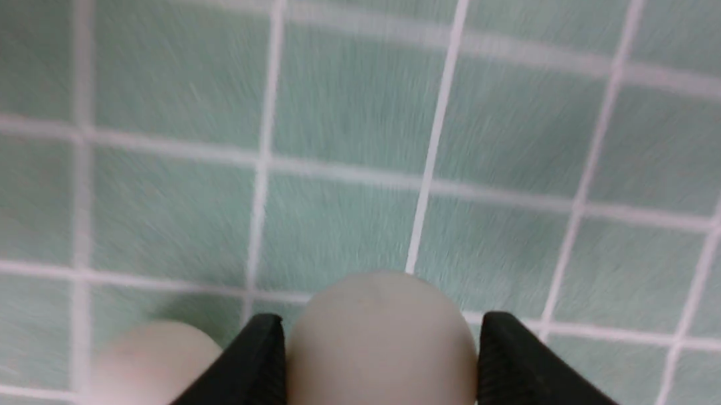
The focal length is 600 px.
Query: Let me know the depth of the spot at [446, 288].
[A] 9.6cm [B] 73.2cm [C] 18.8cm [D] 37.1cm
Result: C
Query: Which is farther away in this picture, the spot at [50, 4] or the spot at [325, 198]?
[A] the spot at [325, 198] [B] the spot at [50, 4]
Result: A
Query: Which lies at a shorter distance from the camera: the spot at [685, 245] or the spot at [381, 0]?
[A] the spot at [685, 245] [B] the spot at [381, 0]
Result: B
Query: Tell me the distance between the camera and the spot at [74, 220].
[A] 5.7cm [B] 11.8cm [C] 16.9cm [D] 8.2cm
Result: C
